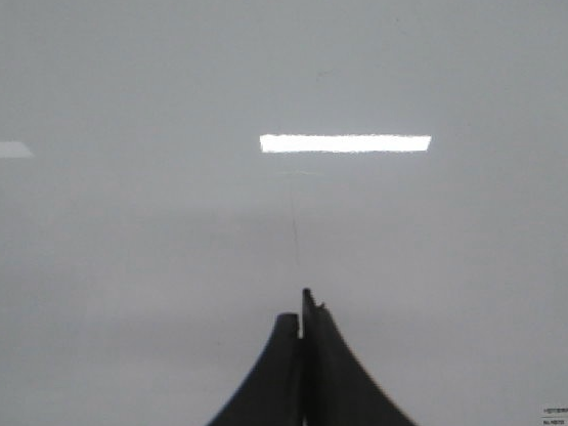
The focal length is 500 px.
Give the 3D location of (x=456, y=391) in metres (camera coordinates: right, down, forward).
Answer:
(0.104, 0.107, 0.302)

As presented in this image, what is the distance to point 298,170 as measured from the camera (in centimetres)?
30.9

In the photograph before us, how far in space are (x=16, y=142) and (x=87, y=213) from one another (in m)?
0.061

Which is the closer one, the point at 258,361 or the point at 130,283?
the point at 258,361

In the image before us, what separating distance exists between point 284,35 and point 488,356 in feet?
0.752

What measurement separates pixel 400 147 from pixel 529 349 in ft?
0.470

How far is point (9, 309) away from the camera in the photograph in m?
0.328

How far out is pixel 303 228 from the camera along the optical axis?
0.310 metres

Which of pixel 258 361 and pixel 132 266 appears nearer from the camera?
pixel 258 361

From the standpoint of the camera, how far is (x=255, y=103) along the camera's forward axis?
1.010 ft

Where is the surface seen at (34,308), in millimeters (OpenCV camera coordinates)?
(-158, 61, 326)

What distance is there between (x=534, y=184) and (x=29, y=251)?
1.026 ft

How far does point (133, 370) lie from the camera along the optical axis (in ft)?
1.045

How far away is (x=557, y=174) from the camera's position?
0.981 feet

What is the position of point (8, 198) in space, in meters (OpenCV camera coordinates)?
(-0.170, -0.009, 0.320)

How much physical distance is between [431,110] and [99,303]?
0.237 meters

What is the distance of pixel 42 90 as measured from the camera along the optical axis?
0.314 meters

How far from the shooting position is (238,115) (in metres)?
0.309

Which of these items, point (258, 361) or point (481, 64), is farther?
point (481, 64)

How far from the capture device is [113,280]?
31.9 centimetres

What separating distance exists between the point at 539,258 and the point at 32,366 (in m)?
0.321
